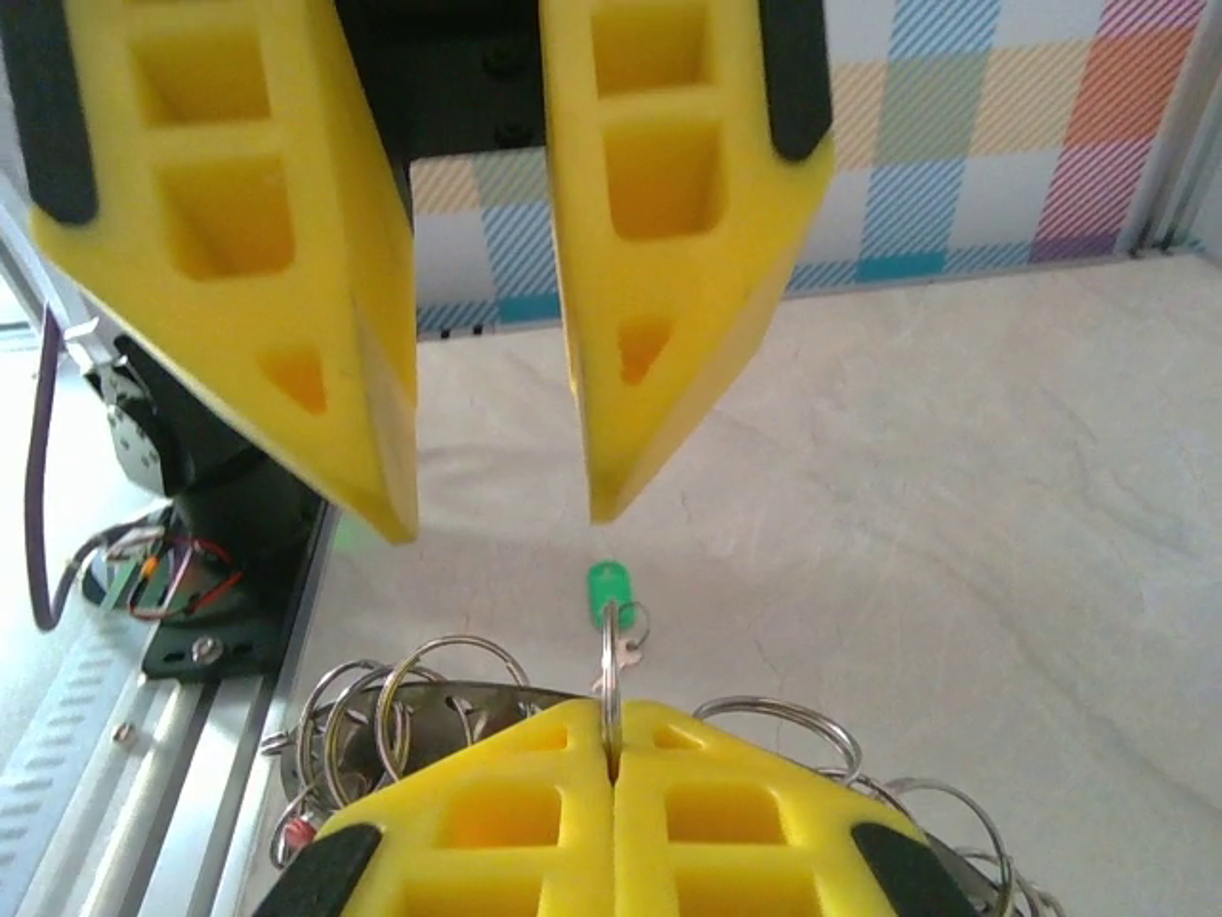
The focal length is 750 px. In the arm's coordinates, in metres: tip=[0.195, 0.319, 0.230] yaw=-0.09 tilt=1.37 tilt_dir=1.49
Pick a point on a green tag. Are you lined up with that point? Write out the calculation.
Green tag: pixel (608, 577)
Going straight down, the gripper lands at: (614, 744)
Gap right in the picture ≈ -0.010 m
Gap up in the picture ≈ 0.228 m
Picture right, in the arm's axes = (cos(yaw), sin(yaw)) = (cos(-0.09), sin(-0.09)) = (0.996, -0.090)
Picture up, in the arm's axes = (-sin(yaw), cos(yaw)) = (0.090, 0.996)
Move = gap right × picture right + gap up × picture up = -0.010 × (0.996, -0.090) + 0.228 × (0.090, 0.996) = (0.011, 0.228) m
New position = tip + move = (0.195, 0.319) + (0.011, 0.228) = (0.206, 0.547) m
Distance to move = √(0.011² + 0.228²) = 0.228 m
Lined up (within 0.02 m)? 0.228 ≥ 0.02, so no
